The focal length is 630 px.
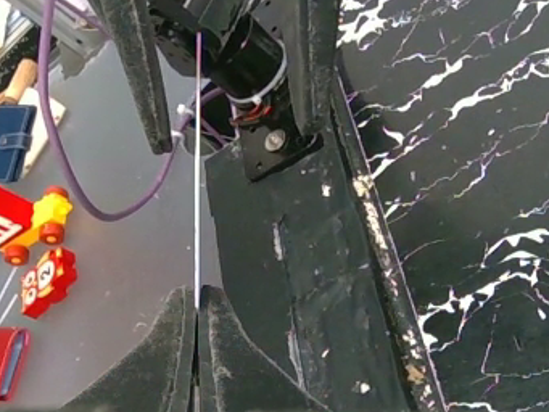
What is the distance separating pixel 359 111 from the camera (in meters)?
0.482

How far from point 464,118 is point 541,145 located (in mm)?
56

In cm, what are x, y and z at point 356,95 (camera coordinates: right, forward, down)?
(6.1, 49.1, -8.4)

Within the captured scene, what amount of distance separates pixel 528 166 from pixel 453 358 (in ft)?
0.393

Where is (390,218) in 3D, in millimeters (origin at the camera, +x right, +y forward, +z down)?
(74, 423, 8)

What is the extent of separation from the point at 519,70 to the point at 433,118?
5.9 cm

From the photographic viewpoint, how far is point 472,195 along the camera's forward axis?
0.396 metres

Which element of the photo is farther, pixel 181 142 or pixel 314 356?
pixel 181 142

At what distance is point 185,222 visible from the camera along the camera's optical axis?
547 millimetres

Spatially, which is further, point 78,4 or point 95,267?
point 78,4

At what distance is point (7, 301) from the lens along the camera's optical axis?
671 millimetres

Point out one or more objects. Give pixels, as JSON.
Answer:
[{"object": "credit card", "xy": [200, 179]}]

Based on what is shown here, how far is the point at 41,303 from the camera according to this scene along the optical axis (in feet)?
2.007

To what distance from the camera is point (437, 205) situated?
0.407 m

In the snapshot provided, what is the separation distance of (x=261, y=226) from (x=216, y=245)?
0.045 m

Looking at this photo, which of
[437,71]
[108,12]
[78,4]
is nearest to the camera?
[108,12]

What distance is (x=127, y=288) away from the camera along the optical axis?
21.86 inches

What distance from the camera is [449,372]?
1.167 ft
